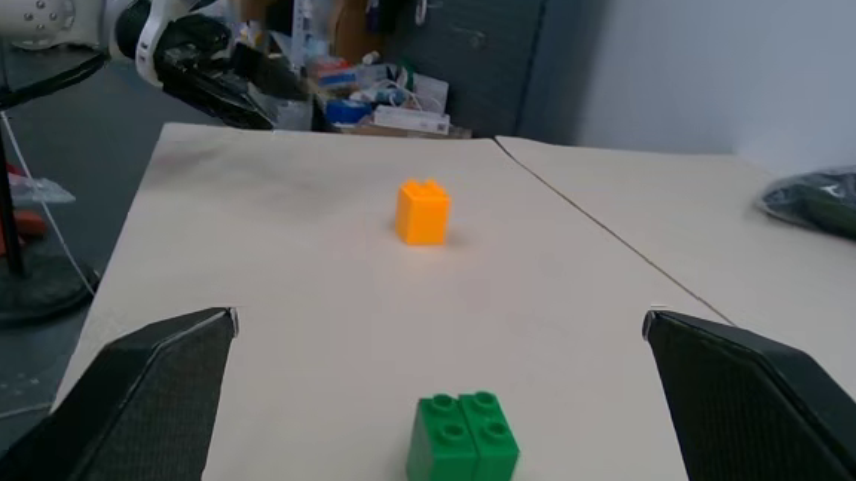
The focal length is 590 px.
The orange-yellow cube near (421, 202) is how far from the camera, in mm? 417
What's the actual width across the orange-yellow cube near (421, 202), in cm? 3.8
